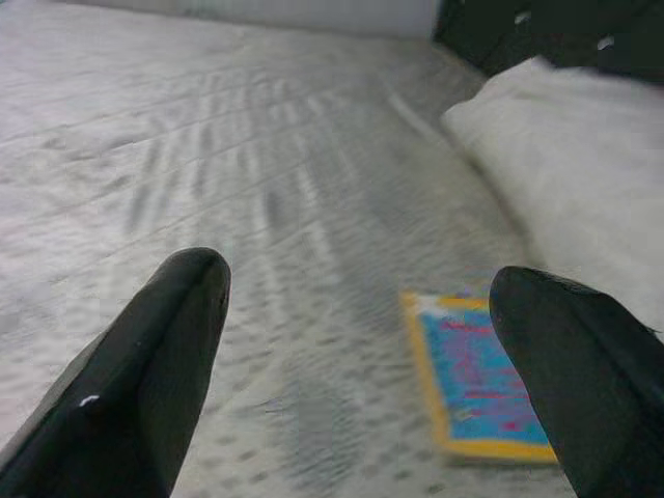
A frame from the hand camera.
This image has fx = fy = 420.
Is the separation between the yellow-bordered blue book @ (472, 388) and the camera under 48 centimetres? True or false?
true
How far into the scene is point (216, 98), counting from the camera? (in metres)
approx. 0.761 metres
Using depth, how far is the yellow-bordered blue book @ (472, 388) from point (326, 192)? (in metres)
approx. 0.314 metres
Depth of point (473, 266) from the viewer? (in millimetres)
approx. 486 millimetres
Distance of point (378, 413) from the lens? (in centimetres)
approx. 31.7 centimetres
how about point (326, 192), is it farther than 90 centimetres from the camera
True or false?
false
